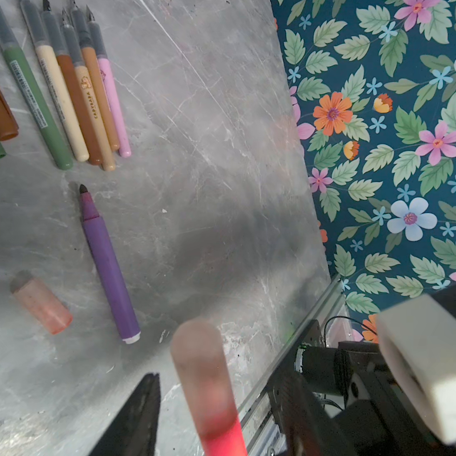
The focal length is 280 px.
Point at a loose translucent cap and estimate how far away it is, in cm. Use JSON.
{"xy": [41, 302], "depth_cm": 17.8}
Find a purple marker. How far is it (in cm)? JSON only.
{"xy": [108, 265], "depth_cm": 21.8}
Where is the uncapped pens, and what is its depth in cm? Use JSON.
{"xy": [70, 84], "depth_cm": 22.0}
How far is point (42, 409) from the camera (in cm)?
18.1
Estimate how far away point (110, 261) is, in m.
0.219
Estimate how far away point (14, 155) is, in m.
0.190
